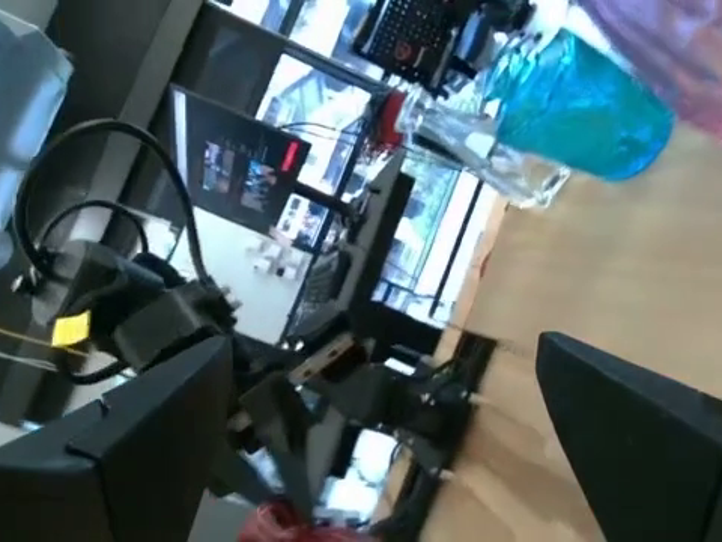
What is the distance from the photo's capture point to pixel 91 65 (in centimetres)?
310.6

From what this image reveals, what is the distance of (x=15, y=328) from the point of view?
2912 millimetres

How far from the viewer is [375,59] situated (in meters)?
2.110

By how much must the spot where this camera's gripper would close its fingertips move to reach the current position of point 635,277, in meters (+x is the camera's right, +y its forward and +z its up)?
(0.137, 0.150, 0.015)

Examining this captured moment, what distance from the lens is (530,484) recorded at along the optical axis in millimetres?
497

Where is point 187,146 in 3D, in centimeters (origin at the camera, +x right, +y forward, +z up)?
(-42.2, 116.3, 30.1)

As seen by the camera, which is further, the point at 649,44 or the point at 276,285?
the point at 276,285

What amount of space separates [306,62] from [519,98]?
3508mm

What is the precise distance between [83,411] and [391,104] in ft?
8.117

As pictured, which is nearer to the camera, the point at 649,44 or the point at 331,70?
the point at 649,44

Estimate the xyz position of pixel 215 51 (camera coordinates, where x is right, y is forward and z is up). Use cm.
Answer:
(-102.2, 337.2, 153.8)

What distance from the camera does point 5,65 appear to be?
7.894 feet

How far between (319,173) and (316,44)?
919mm

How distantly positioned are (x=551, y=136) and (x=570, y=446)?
0.218 meters

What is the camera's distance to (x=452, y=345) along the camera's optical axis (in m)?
0.806

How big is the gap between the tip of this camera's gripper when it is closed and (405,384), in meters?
0.584

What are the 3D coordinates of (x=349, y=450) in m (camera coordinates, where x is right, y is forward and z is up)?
(-0.025, 1.020, -0.376)

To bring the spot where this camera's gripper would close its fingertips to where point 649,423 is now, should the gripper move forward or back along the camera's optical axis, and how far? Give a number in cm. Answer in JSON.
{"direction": "back", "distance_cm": 3.5}

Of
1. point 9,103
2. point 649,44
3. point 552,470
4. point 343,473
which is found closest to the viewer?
point 649,44

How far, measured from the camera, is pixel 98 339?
28.7cm

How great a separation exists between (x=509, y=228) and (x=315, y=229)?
280.7 cm

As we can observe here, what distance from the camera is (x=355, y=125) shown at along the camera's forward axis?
348.4 centimetres

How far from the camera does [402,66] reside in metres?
2.129

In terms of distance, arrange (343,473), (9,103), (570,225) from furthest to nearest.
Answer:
(9,103), (343,473), (570,225)

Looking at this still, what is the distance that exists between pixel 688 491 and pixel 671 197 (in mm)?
232

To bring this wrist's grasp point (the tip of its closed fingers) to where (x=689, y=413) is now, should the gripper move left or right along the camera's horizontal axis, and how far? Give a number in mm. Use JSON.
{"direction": "right", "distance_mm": 41}

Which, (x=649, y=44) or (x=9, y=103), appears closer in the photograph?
(x=649, y=44)
